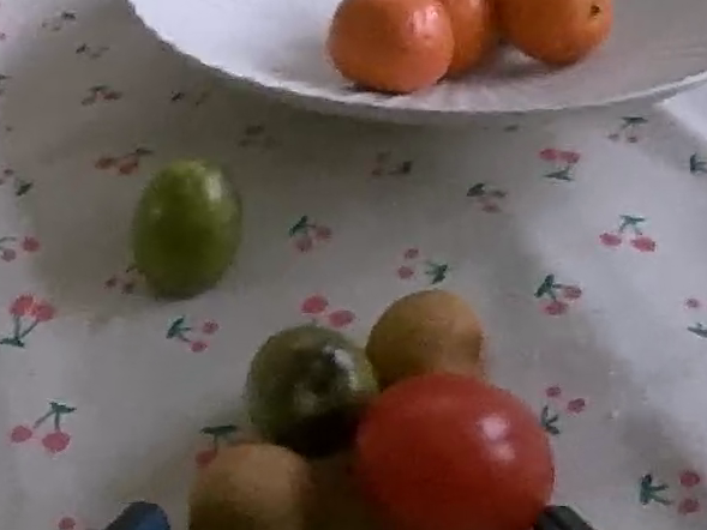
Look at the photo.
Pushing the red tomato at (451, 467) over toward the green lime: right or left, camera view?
left
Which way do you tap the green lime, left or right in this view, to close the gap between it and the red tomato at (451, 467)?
right
